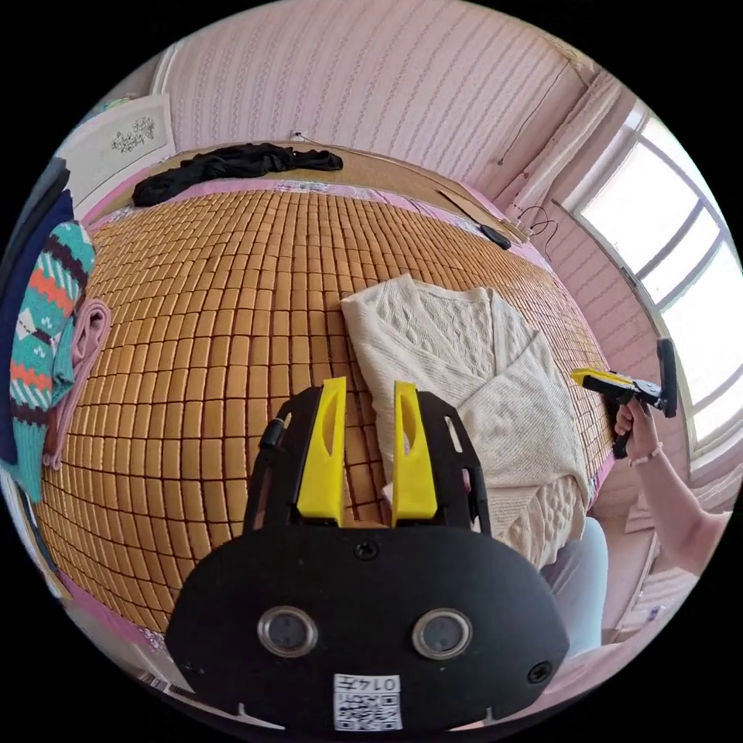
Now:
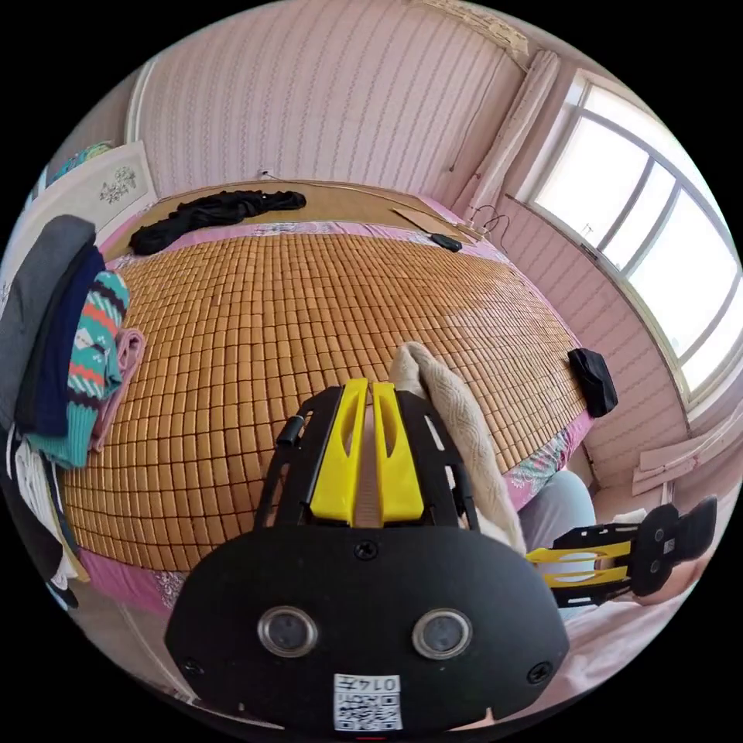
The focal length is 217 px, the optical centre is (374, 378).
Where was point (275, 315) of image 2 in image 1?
[292, 294]
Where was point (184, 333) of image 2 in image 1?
[161, 310]
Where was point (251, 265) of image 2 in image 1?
[267, 222]
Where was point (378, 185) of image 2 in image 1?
[421, 164]
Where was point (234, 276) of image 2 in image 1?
[243, 234]
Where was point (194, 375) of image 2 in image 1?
[164, 378]
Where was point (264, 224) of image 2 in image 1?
[291, 180]
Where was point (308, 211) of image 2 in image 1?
[345, 175]
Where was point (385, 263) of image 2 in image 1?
[436, 247]
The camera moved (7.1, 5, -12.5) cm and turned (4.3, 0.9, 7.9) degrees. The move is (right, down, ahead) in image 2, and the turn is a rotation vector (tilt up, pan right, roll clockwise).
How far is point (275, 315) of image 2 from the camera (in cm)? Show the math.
In image 1: (292, 294)
Lens distortion: too large to triangulate
Depth ≈ 41.5 cm
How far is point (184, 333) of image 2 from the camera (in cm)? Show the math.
In image 1: (161, 310)
Lens distortion: too large to triangulate
Depth ≈ 33.0 cm
